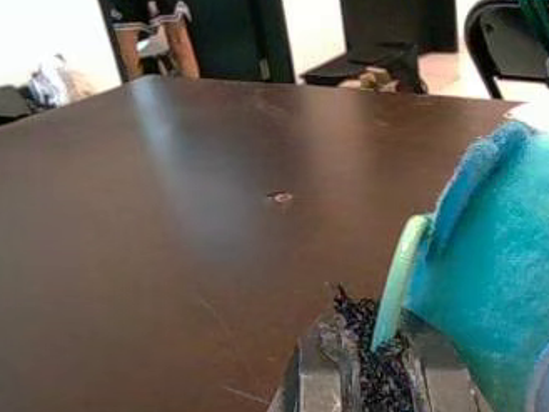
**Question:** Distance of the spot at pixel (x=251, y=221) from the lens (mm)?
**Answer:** 532 millimetres

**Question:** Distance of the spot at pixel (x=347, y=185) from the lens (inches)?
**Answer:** 22.0 inches

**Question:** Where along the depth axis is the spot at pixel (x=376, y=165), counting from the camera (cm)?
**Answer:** 58.9 centimetres

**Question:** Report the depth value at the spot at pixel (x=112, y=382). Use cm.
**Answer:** 36.7 centimetres

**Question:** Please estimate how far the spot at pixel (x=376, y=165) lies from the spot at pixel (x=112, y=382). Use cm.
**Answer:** 31.3 centimetres

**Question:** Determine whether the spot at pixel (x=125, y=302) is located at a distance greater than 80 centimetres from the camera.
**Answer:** nope

